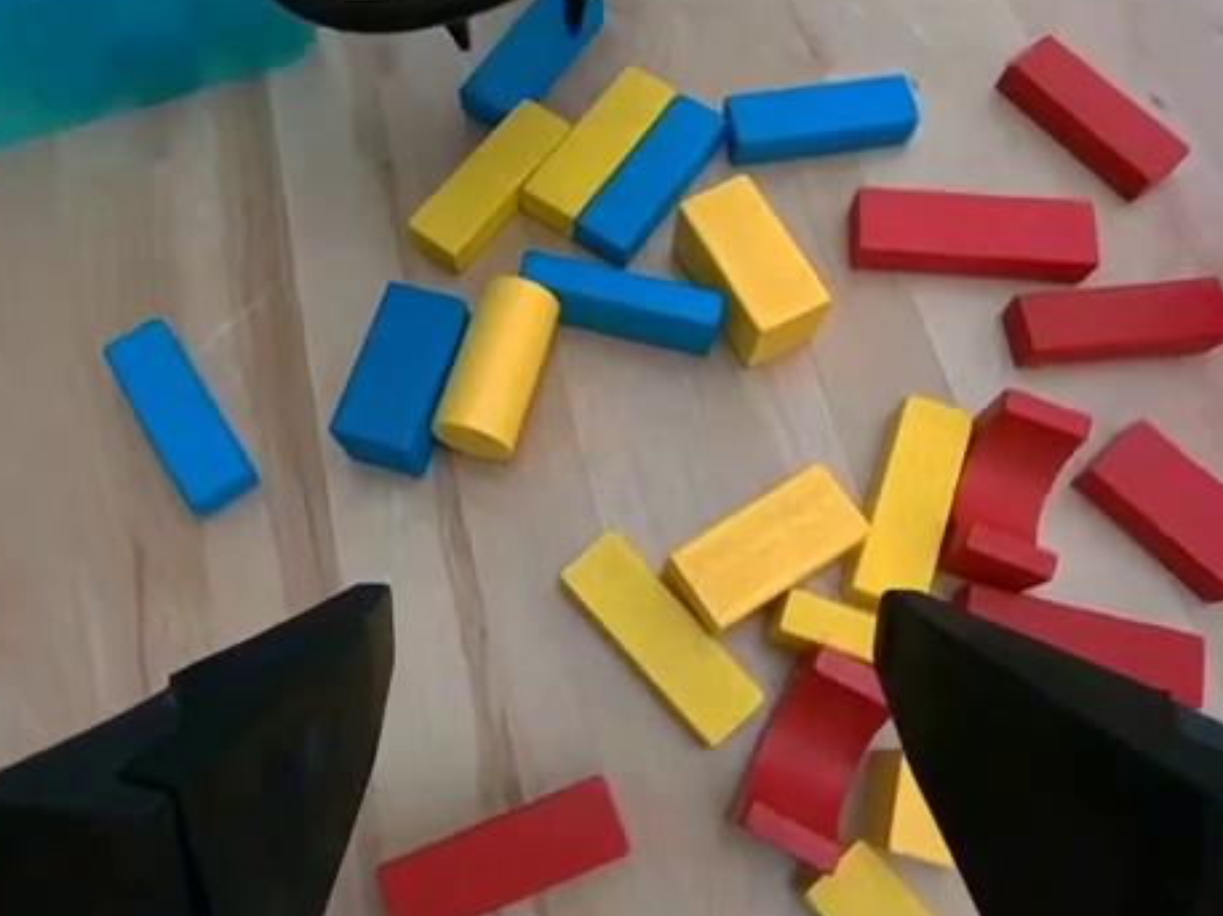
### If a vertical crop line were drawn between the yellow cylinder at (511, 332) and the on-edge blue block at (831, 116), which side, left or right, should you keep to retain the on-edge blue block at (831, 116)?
right

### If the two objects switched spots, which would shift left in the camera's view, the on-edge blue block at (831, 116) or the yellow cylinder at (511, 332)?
the on-edge blue block

